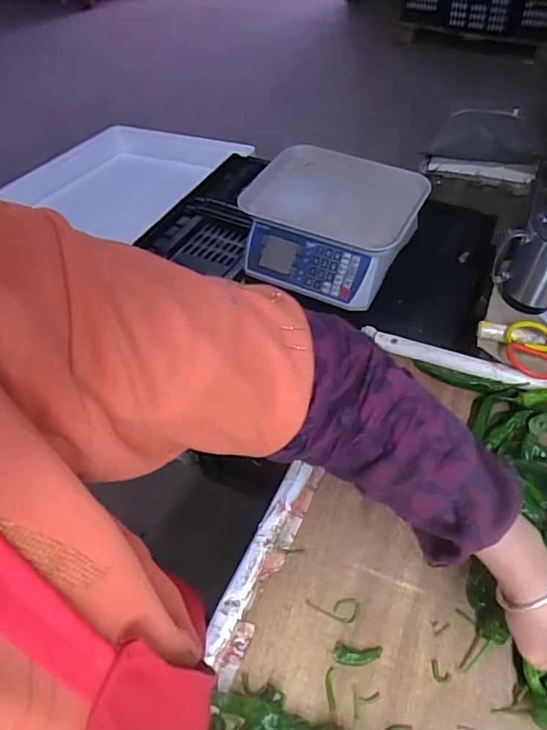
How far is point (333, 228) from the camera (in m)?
0.797
